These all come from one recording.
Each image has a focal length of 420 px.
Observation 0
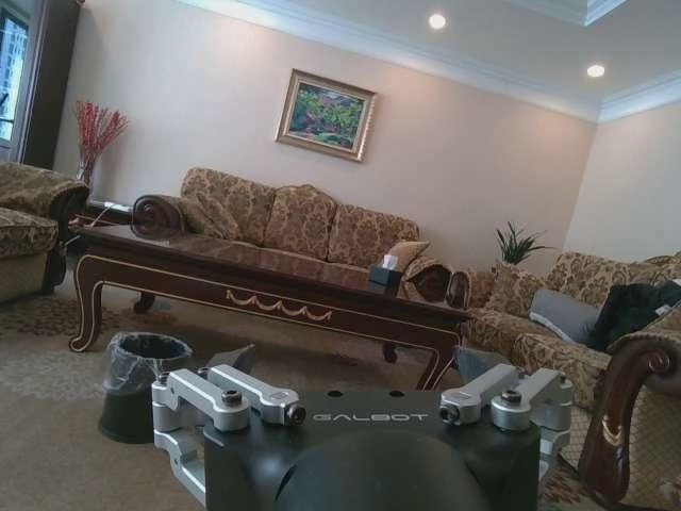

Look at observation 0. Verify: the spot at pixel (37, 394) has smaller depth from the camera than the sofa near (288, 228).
Yes

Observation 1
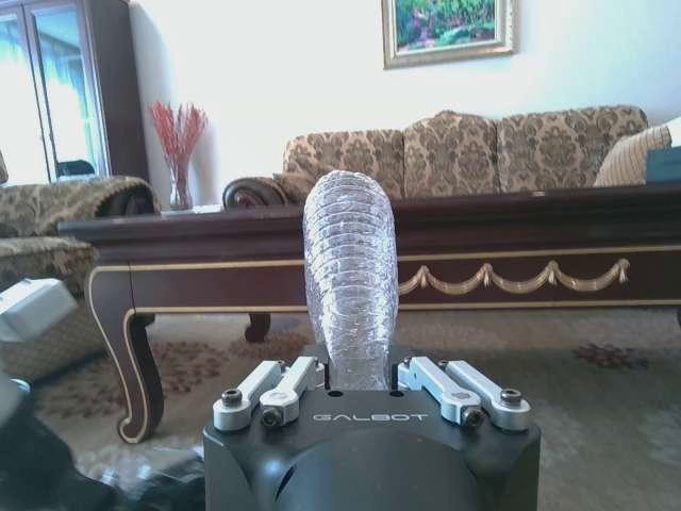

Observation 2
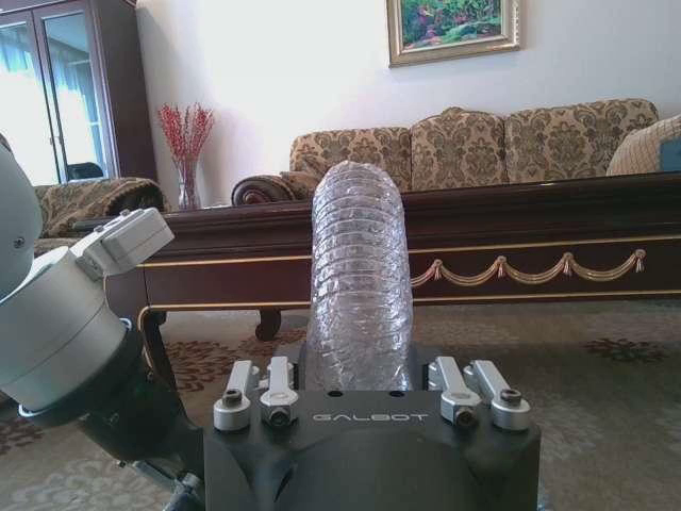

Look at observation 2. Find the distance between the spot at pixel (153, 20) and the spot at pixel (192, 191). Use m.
Approximately 1.28 m

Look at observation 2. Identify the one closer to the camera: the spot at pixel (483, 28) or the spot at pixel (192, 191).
The spot at pixel (483, 28)

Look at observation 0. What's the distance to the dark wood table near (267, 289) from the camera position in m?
Approximately 1.75 m

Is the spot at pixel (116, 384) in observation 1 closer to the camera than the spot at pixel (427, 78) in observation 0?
Yes

